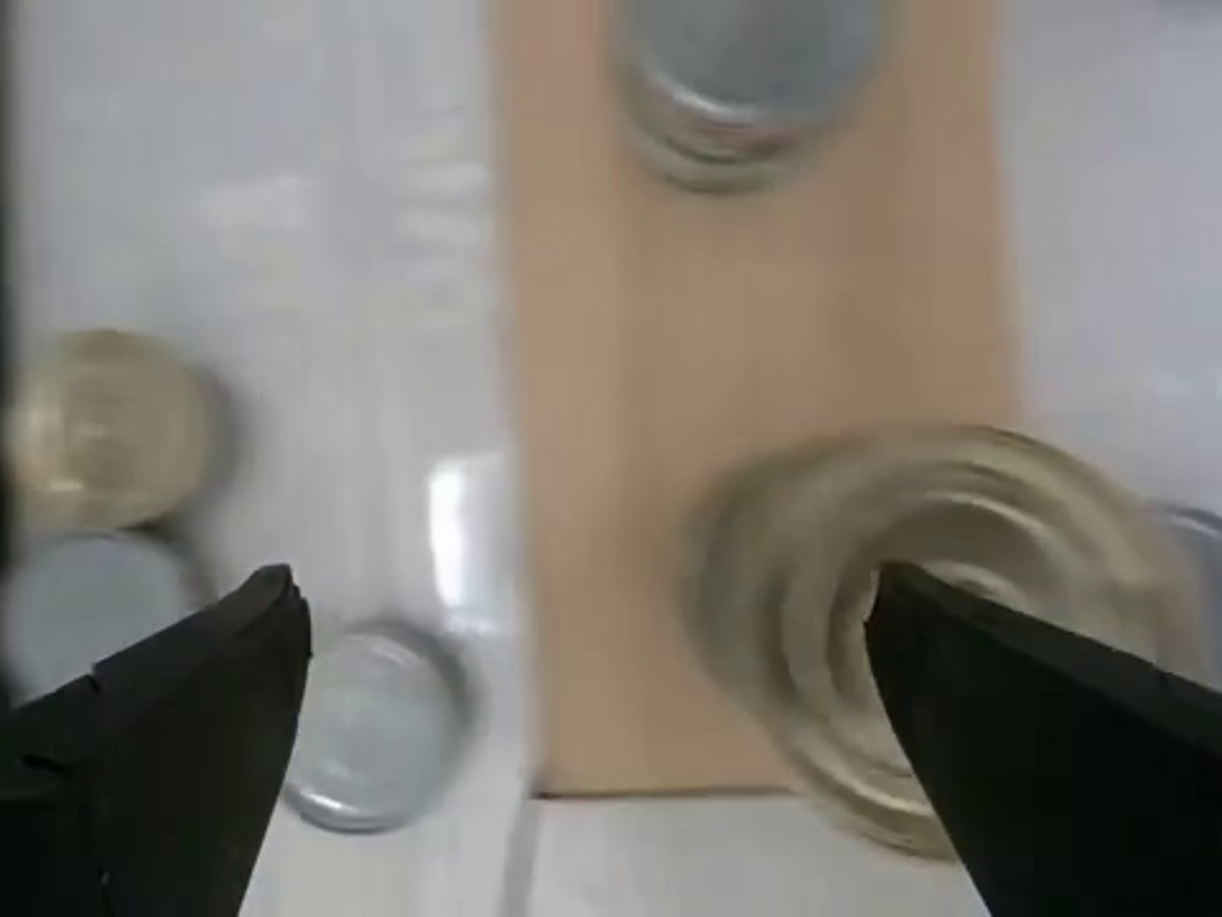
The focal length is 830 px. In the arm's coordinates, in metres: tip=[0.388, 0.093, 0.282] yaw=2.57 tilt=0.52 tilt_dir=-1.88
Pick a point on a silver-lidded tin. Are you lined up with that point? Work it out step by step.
Silver-lidded tin: pixel (744, 72)
Spot straight below the gripper: (624, 601)
Offset right in the image ≈ 0.046 m
Offset up in the image ≈ 0.172 m
Image right, in the arm's axes = (cos(yaw), sin(yaw)) = (cos(2.57), sin(2.57)) = (-0.841, 0.541)
Image up, in the arm's axes = (-sin(yaw), cos(yaw)) = (-0.541, -0.841)
Move = offset right * image right + offset up * image up = 0.046 * (-0.841, 0.541) + 0.172 * (-0.541, -0.841) = (-0.132, -0.120) m
Target = tip + move = (0.388, 0.093) + (-0.132, -0.120) = (0.256, -0.027) m
Length of the move = sqrt((-0.132)^2 + (-0.120)^2) = 0.178 m
Lined up (within 0.02 m)? 0.178 >= 0.02, so no
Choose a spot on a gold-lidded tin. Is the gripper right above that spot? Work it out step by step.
Gold-lidded tin: pixel (966, 500)
Spot straight below the gripper: (624, 601)
Offset right in the image ≈ 0.071 m
Offset up in the image ≈ 0.019 m
Image right, in the arm's axes = (cos(yaw), sin(yaw)) = (cos(2.57), sin(2.57)) = (-0.841, 0.541)
Image up, in the arm's axes = (-sin(yaw), cos(yaw)) = (-0.541, -0.841)
Move = offset right * image right + offset up * image up = 0.071 * (-0.841, 0.541) + 0.019 * (-0.541, -0.841) = (-0.070, 0.022) m
Target = tip + move = (0.388, 0.093) + (-0.070, 0.022) = (0.318, 0.115) m
Length of the move = sqrt((-0.070)^2 + 0.022^2) = 0.073 m
Lined up (within 0.02 m)? 0.073 >= 0.02, so no
